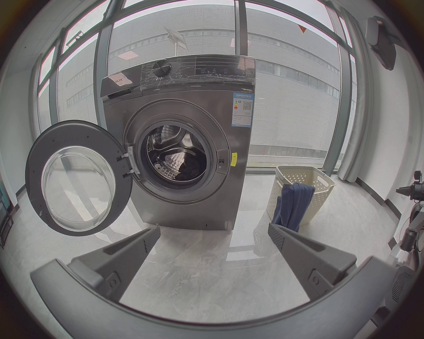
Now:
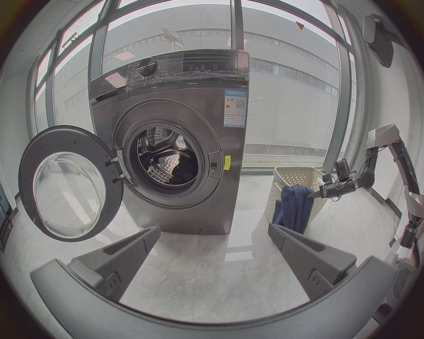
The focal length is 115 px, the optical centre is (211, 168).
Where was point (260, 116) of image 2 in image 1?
[262, 117]
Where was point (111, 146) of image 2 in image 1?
[122, 142]
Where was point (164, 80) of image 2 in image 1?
[177, 81]
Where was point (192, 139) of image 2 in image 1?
[202, 136]
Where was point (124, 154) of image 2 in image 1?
[135, 150]
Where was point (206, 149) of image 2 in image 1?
[215, 146]
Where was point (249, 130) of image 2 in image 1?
[252, 131]
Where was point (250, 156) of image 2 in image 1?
[252, 157]
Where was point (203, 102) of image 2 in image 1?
[214, 103]
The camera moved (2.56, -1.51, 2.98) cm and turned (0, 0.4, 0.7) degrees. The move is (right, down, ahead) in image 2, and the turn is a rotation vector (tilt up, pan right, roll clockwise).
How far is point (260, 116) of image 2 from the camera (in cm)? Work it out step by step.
Match in image 1: (262, 117)
Lens distortion: too large to triangulate
Estimated depth ≈ 104.6 cm
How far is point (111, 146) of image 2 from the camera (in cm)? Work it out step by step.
Match in image 1: (122, 142)
Lens distortion: too large to triangulate
Estimated depth ≈ 36.7 cm
